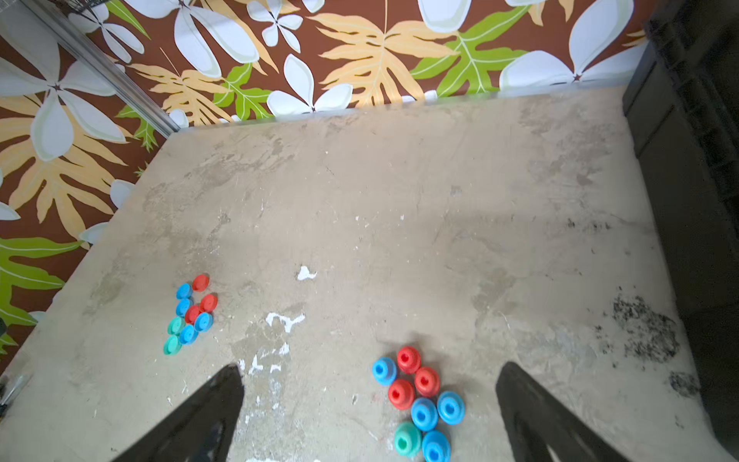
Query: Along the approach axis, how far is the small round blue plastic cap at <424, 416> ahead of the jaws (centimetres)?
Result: That'd be 8.4 centimetres.
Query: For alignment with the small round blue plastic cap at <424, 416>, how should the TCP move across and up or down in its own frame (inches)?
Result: It's 2.1 inches to the right and 6.6 inches down in the gripper's frame.
